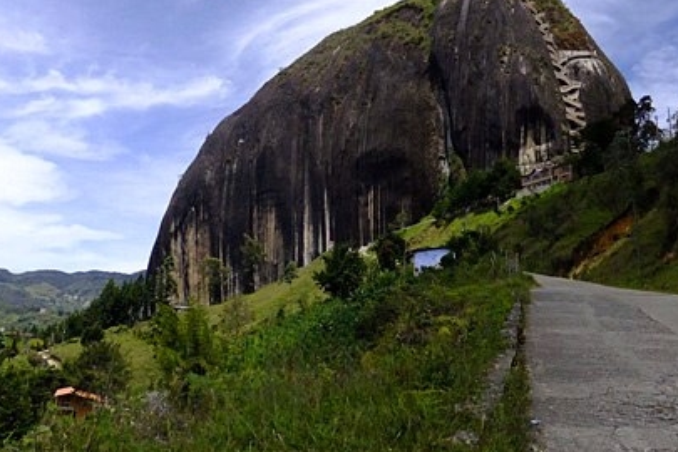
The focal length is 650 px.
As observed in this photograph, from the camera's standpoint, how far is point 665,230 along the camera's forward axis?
26073 mm

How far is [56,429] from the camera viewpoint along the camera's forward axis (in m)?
4.11

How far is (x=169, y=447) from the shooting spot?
4.01 meters

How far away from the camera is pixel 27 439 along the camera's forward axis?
4.11 metres

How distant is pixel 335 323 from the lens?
38.8 ft

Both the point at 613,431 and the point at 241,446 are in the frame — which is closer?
the point at 241,446

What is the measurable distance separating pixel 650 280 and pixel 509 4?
5913 cm

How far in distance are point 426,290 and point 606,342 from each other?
5477mm

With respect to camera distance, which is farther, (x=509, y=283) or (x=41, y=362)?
(x=41, y=362)

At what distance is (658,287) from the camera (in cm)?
2157

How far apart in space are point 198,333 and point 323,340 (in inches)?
796

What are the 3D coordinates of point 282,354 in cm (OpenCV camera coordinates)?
(-63, 141, 725)

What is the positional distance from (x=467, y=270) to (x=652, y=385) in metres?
16.0

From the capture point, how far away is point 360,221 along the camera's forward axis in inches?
2970

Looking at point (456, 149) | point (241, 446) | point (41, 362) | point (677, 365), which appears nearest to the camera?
point (241, 446)

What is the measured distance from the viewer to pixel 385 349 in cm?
798

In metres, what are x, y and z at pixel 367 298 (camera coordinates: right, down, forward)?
(0.61, 1.58, 14.40)

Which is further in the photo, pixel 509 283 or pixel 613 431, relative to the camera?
pixel 509 283

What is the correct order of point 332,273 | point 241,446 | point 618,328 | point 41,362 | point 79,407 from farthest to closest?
point 41,362 → point 332,273 → point 618,328 → point 79,407 → point 241,446

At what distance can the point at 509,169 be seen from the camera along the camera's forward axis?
195 ft

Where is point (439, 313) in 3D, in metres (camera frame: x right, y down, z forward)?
(1.63, 1.42, 10.79)

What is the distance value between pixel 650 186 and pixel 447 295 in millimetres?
22006

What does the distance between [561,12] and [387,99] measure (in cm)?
2358
